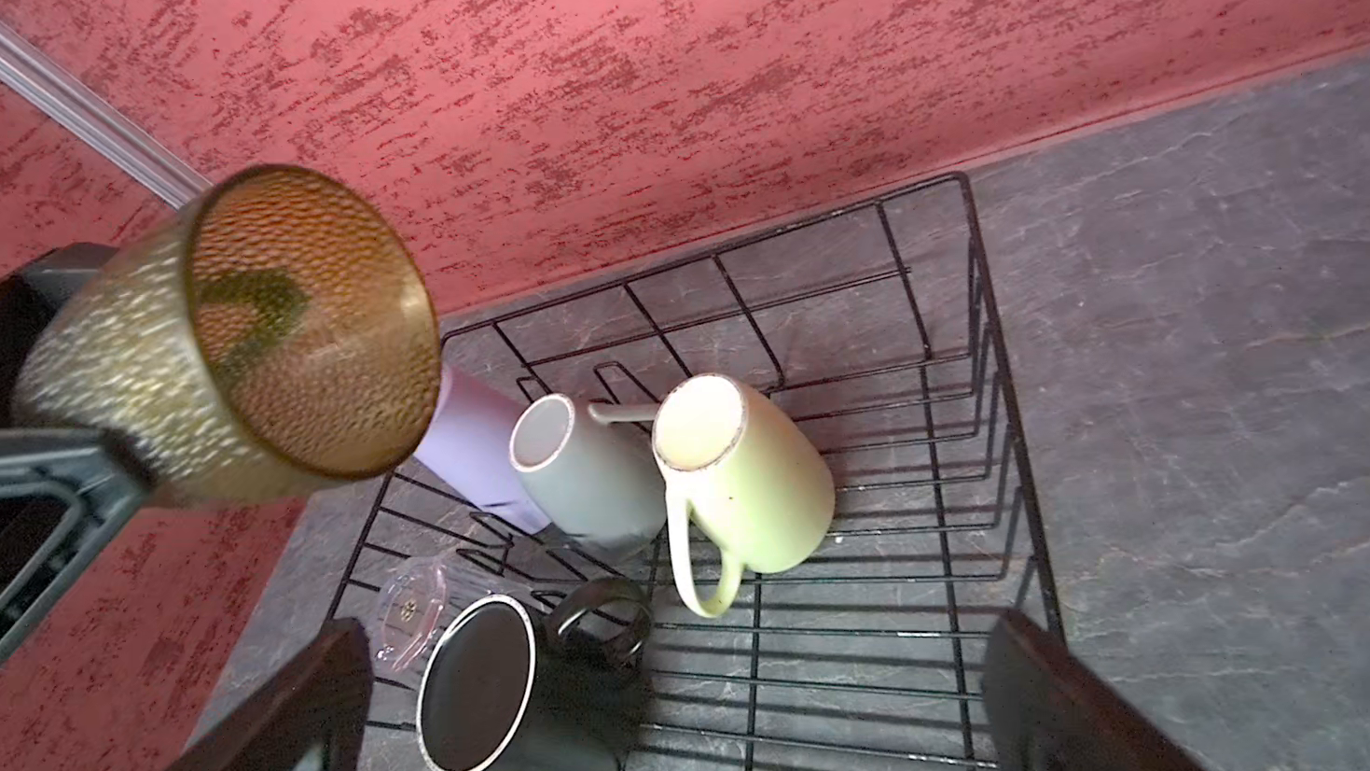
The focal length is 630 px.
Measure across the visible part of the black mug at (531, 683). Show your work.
True size ≈ 12.8 cm
Edge pixels: (424, 674), (645, 693)
Size in pixels = √((645 − 424)² + (693 − 674)²) = 222 px
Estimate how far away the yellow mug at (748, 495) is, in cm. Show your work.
True size ≈ 11.1 cm
Edge pixels: (728, 377), (761, 572)
Size in pixels = √((761 − 728)² + (572 − 377)²) = 198 px
Depth = focal length × true size ÷ size in pixels = 630 × 11.1 ÷ 198 = 35.3 cm
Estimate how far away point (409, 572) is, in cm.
41.5
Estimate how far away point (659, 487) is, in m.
0.433
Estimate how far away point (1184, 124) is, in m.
0.433
